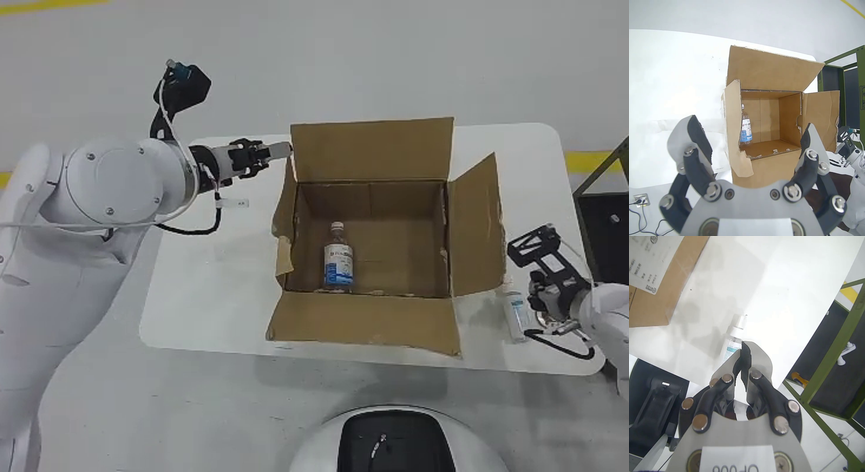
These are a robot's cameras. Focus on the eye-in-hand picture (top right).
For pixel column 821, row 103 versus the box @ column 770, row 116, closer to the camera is pixel column 821, row 103.
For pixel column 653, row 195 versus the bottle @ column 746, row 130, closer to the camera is the bottle @ column 746, row 130.
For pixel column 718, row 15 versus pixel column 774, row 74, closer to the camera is pixel column 774, row 74.
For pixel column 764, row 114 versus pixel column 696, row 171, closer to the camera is pixel column 696, row 171.
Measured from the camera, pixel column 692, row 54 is forty-three centimetres away.
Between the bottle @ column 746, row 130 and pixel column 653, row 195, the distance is one hundred fourteen centimetres.
